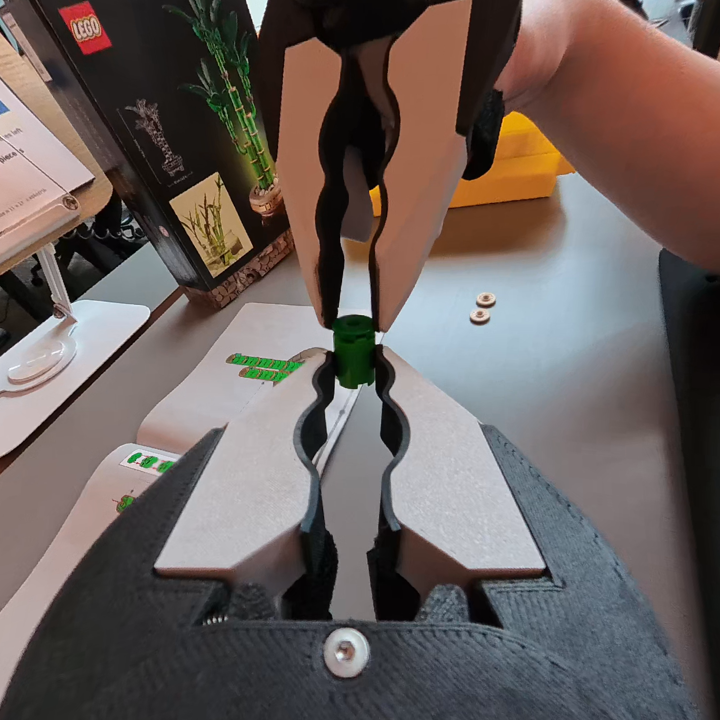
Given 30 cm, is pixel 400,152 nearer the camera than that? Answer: Yes.
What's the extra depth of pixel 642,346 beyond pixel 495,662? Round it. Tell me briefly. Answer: Just about 24 cm.
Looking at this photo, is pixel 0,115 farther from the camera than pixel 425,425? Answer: Yes.
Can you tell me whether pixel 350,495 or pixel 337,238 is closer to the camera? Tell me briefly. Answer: Pixel 337,238 is the nearer one.
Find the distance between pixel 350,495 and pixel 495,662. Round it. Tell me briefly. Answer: I get 21 cm.
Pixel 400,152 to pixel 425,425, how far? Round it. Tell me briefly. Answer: That's roughly 9 cm.
